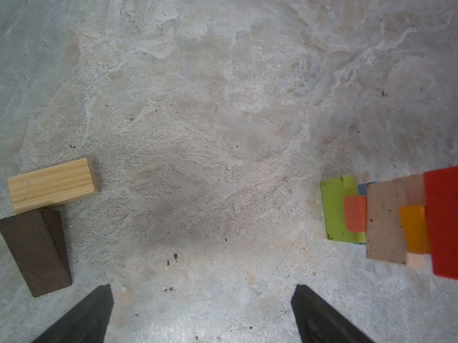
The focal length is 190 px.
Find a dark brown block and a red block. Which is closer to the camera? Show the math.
Dark brown block: at (32, 233), depth: about 14.6 cm
Red block: at (355, 202), depth: about 17.2 cm
Depths: 14.6 < 17.2
Answer: dark brown block
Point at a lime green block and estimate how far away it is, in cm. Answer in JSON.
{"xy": [340, 188], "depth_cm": 19.2}
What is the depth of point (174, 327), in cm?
17.0
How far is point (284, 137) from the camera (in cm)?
21.9
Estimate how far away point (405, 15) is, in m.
0.28
